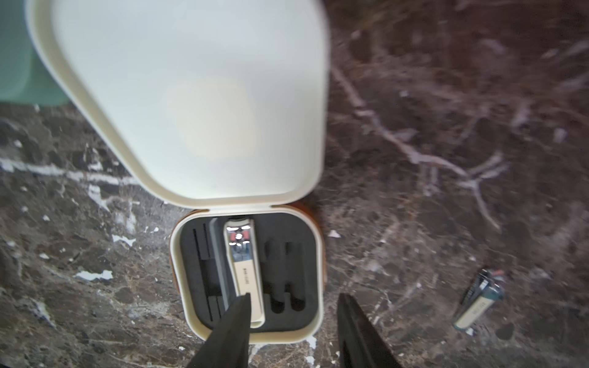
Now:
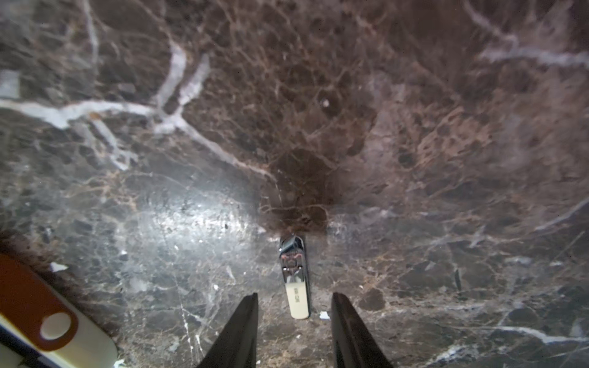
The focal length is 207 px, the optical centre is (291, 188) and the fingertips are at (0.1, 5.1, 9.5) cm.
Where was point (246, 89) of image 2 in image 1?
[516, 183]
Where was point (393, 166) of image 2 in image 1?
[564, 250]
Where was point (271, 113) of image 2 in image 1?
[520, 199]
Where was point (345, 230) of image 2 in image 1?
[518, 277]
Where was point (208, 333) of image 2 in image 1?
[386, 318]
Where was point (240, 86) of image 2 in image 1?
[514, 181]
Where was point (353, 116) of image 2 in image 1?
[557, 216]
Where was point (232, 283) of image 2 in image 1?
[430, 286]
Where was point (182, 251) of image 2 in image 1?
[417, 254]
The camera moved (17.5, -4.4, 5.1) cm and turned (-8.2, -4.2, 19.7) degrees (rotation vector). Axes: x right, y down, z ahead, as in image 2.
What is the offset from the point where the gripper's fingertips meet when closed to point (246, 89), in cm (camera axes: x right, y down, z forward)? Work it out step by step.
Match in image 1: (516, 183)
Lens distortion: small
Without the rotation = (516, 183) rotated by (8.2, 4.2, -19.7) degrees = (540, 62)
Shift in x = 540 - 246 = 294 px
Pixels from centre = 540 - 291 = 249 px
Depth = (focal length · move right - pixels from centre · move ahead) / shift = (207 · 17.5 - 249 · 5.1) / 294 = (3622.5 - 1269.9) / 294 = 2352.6 / 294 = 8.0 cm
Right of the camera ≈ -1.8 cm
Down from the camera ≈ -3.6 cm
From the fingertips = (right, down, depth) - fingertips = (-1.8, -3.6, 8.0) - (0.1, 5.1, 9.5) = (-1.9, -8.7, -1.5) cm
If I closed now, would that point be between the fingertips? no
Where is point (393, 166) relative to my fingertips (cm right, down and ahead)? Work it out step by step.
Match in image 1: (564, 250)
Lens distortion: small
Without the rotation = (564, 250) rotated by (8.2, 4.2, -19.7) degrees = (611, 117)
Shift in x = 611 - 393 = 218 px
Pixels from centre = 611 - 291 = 320 px
Depth = (focal length · move right - pixels from centre · move ahead) / shift = (207 · 17.5 - 320 · 5.1) / 218 = (3622.5 - 1632) / 218 = 1990.5 / 218 = 9.1 cm
Right of the camera = (x - centre x) · depth / focal length = (393 - 291) · 9.1 / 207 = 4.5 cm
Down from the camera = (y - centre y) · depth / focal length = (166 - 188) · 9.1 / 207 = -1.0 cm
From the fingertips = (right, down, depth) - fingertips = (4.5, -1.0, 9.1) - (0.1, 5.1, 9.5) = (4.4, -6.1, -0.4) cm
If I closed now, would that point be between the fingertips? no
